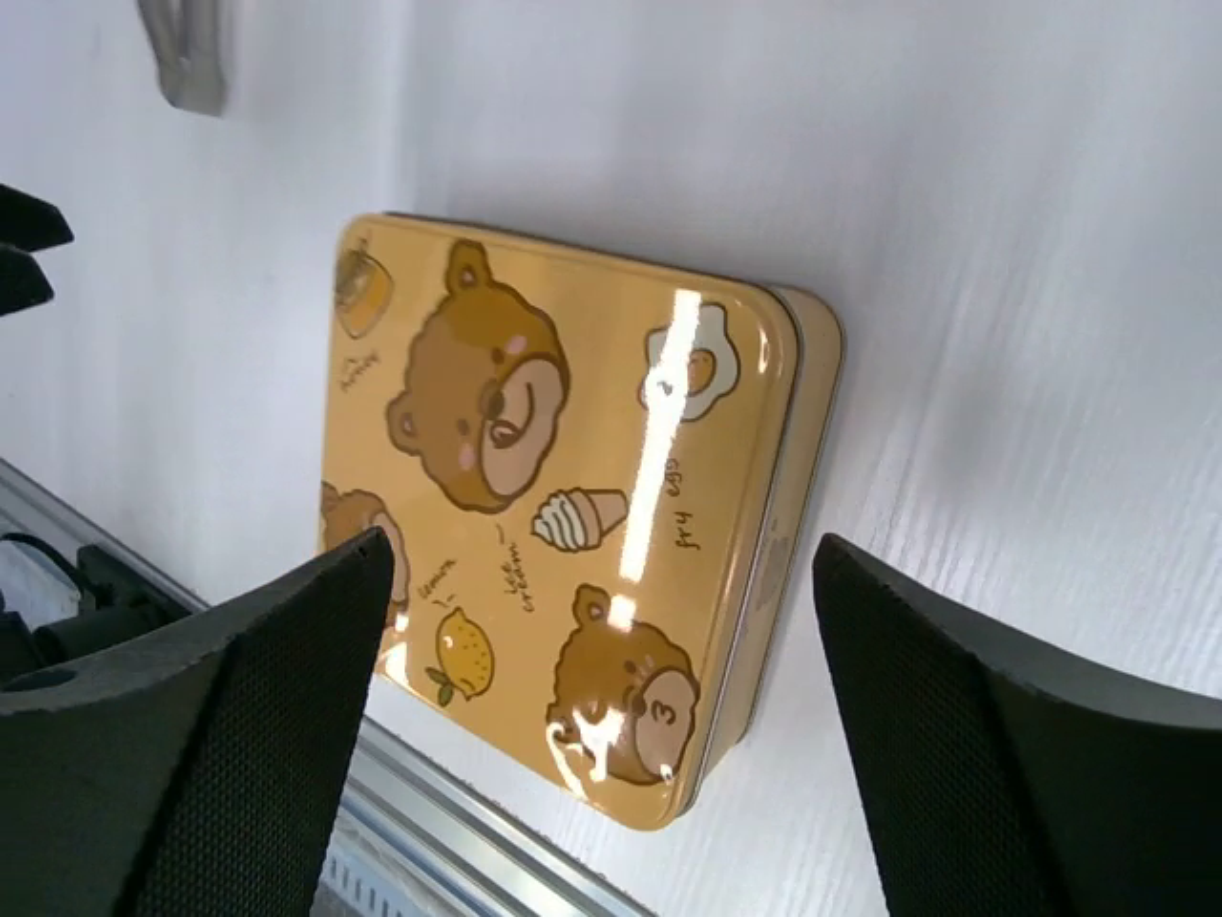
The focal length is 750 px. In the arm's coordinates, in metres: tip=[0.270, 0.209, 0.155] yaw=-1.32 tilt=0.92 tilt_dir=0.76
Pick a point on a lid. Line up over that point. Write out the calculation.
Lid: pixel (558, 419)
Where the gripper would land: (745, 498)
Gap right in the image ≈ -0.060 m
Gap up in the image ≈ 0.020 m
Image right, in the arm's axes = (cos(yaw), sin(yaw)) = (cos(-1.32), sin(-1.32)) = (0.248, -0.969)
Image up, in the arm's axes = (-sin(yaw), cos(yaw)) = (0.969, 0.248)
Move = gap right · image right + gap up · image up = -0.060 · (0.248, -0.969) + 0.020 · (0.969, 0.248) = (0.005, 0.063) m
New position = tip + move = (0.270, 0.209) + (0.005, 0.063) = (0.275, 0.272) m
Distance to move = √(0.005² + 0.063²) = 0.063 m
Lined up before the move (within 0.02 m)? 0.063 ≥ 0.02, so no
